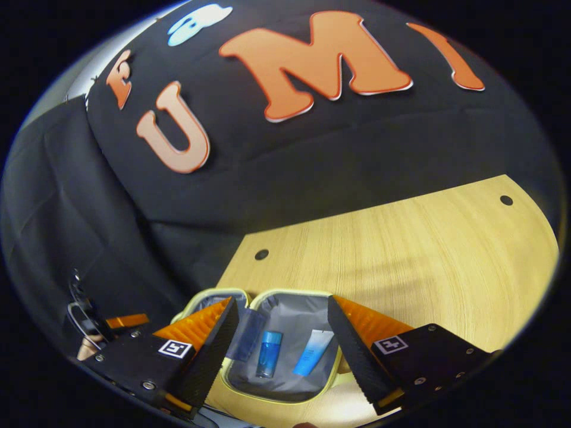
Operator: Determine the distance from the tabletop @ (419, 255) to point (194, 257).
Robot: That's roughly 83.2 cm.
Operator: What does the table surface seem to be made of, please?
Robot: Light wood or wood-effect laminate
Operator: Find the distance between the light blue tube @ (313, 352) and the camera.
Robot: 25.9 cm, roughly.
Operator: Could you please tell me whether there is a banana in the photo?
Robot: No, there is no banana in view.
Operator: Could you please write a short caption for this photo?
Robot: Gripper reaching over an open toiletry case
